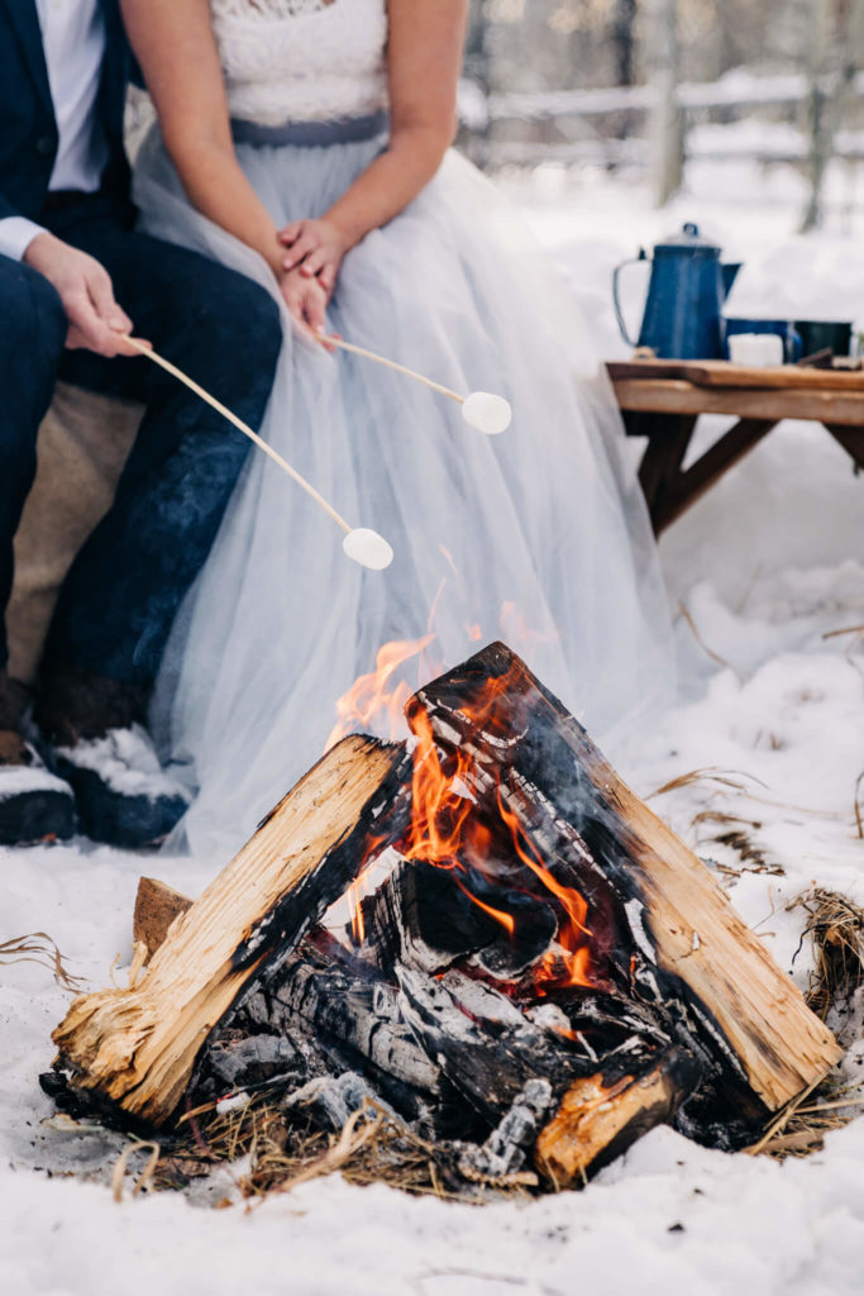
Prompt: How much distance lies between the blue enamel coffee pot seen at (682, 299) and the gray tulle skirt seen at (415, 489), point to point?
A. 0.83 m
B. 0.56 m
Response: B. 0.56 m

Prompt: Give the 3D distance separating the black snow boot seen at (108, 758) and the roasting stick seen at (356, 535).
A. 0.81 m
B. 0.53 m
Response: B. 0.53 m

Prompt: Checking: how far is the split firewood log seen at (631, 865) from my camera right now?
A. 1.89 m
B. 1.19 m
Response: B. 1.19 m

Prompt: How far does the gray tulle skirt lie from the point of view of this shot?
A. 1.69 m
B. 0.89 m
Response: A. 1.69 m

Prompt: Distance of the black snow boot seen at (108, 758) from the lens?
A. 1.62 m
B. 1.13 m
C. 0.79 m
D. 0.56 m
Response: A. 1.62 m

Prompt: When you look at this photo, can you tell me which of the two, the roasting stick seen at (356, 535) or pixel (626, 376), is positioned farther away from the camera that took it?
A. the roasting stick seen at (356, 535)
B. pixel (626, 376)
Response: B. pixel (626, 376)

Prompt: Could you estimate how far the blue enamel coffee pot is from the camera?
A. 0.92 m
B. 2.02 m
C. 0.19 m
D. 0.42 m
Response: B. 2.02 m

